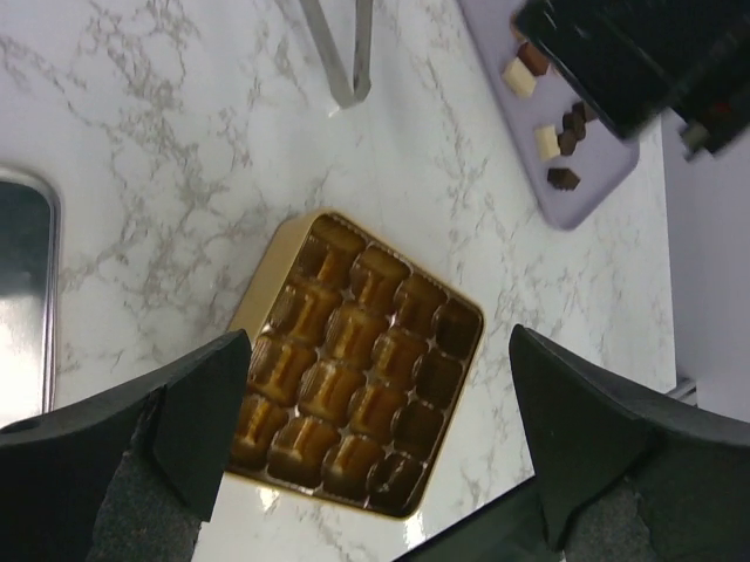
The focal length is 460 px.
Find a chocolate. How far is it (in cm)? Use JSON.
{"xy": [546, 143], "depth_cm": 49.5}
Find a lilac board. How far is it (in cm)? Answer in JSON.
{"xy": [580, 206], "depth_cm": 55.0}
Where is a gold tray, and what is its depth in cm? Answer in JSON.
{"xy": [365, 364], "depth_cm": 34.1}
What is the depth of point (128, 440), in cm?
8.0
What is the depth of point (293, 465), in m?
0.318
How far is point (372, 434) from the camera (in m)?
0.349
